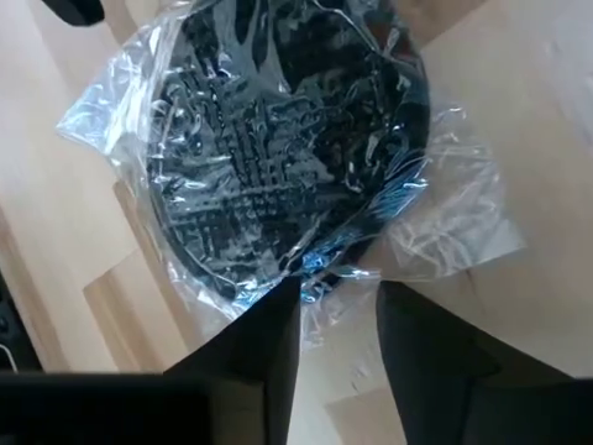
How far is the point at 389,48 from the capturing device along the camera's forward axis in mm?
94

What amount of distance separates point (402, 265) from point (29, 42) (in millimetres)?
170

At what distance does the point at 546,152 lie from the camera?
3.36 inches

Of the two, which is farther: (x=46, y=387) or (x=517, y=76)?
(x=517, y=76)

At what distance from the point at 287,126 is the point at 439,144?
3.9 centimetres

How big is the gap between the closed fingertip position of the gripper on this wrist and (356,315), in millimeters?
9

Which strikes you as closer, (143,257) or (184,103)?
(184,103)

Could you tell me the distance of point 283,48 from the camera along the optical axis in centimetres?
10.3

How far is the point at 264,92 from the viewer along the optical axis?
0.11 metres

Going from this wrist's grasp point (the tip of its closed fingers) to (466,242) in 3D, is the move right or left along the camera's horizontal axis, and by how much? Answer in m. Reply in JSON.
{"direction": "right", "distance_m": 0.029}

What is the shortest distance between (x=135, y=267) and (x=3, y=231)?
0.293 ft

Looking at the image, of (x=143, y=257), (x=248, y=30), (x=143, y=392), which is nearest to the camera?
(x=143, y=392)

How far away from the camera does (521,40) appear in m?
0.09

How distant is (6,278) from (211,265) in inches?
5.48

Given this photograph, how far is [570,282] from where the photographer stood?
87 millimetres

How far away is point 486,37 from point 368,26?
27mm

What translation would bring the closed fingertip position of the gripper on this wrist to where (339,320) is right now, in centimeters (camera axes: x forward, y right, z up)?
(0.5, 0.0, -0.9)

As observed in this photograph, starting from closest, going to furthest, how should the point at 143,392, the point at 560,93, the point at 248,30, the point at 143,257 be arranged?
1. the point at 143,392
2. the point at 560,93
3. the point at 248,30
4. the point at 143,257

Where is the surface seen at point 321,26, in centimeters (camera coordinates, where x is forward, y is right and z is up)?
(9.9, 0.6, 4.9)

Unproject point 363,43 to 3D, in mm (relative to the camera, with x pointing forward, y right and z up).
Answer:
(96, 16, 43)

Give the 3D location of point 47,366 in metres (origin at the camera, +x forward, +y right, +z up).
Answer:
(0.190, -0.118, -0.069)

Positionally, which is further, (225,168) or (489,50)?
(225,168)

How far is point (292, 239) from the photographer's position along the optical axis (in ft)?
0.36

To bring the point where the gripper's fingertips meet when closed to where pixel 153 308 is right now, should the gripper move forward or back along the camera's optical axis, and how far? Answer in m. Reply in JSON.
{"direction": "forward", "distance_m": 0.041}

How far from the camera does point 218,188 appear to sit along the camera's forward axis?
116mm

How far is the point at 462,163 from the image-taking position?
9.3 centimetres

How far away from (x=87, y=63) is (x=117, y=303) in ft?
0.30
